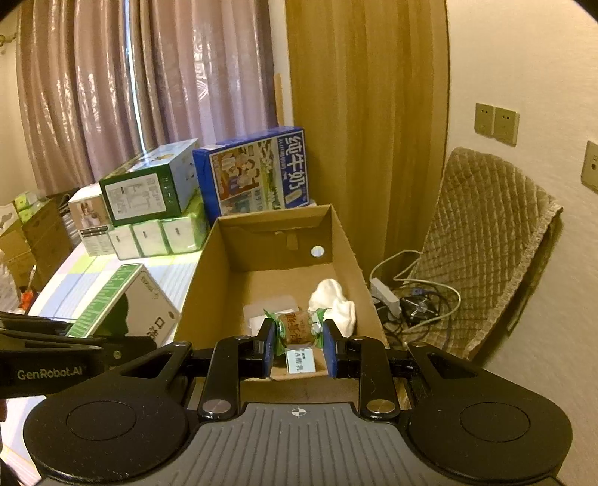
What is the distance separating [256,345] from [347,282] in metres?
0.327

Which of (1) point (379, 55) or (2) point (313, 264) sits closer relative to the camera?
(2) point (313, 264)

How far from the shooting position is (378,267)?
0.994m

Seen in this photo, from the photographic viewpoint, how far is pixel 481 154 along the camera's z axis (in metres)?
0.585

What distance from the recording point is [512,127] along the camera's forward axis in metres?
0.477

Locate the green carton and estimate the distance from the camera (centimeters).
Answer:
(123, 299), 15.5 centimeters

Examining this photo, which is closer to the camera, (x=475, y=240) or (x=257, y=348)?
(x=257, y=348)

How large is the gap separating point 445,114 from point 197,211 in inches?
31.58

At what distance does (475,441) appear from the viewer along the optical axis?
0.039 m

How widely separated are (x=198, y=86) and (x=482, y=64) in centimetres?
134.6

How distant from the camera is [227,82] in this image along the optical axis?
4.247 feet

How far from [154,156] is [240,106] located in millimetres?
985

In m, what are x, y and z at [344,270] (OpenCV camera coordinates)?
(0.071, 0.020, 0.438)

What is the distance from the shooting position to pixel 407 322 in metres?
0.814

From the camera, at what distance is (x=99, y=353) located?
0.343 ft

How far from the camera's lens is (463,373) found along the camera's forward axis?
6.7 cm

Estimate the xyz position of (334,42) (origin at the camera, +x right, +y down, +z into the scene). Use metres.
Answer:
(0.096, -0.584, 0.588)

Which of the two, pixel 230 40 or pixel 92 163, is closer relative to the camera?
pixel 230 40

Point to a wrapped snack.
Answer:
[295,328]
